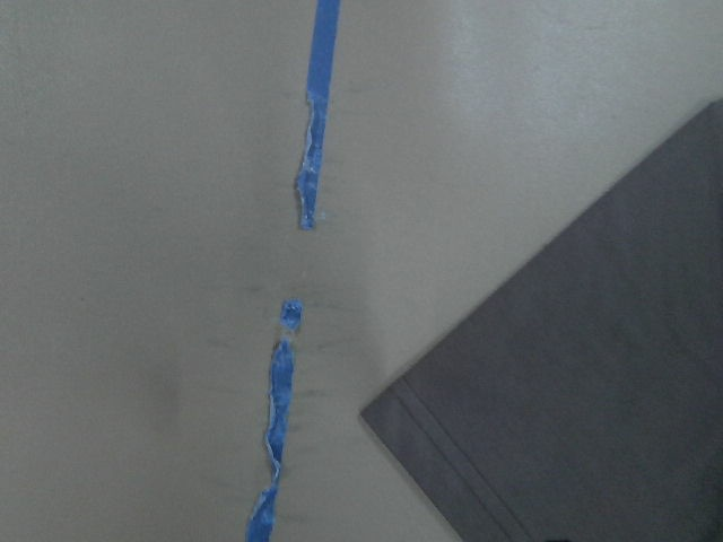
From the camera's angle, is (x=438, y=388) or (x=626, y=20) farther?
(x=626, y=20)

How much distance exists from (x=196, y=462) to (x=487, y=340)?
0.420ft

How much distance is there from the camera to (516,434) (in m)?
0.221

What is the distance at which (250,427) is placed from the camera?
0.209 metres

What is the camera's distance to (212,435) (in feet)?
0.679

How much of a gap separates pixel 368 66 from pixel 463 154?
0.057 m

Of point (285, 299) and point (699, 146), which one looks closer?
point (285, 299)

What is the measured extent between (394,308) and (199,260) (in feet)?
0.272

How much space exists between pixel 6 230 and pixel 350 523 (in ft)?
0.586

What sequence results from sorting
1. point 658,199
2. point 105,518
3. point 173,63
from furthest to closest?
point 658,199 > point 173,63 > point 105,518

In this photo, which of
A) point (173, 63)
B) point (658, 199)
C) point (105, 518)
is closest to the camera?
point (105, 518)

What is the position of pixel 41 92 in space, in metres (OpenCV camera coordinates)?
(-0.131, -0.074, 0.213)

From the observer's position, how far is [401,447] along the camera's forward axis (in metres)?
0.214

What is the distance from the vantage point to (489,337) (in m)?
0.225

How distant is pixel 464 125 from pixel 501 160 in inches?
0.88

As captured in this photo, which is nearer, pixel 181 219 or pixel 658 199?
pixel 181 219

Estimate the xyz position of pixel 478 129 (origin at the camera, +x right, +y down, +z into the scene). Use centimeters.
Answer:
(5.2, -6.5, 23.5)

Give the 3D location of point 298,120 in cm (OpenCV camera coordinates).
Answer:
(-2.7, -6.6, 22.5)

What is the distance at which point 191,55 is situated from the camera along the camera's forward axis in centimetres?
22.2

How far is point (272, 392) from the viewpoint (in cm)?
21.1

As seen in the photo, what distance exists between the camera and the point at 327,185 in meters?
0.224

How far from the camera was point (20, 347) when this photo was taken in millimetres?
202

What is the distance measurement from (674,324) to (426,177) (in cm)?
13.0
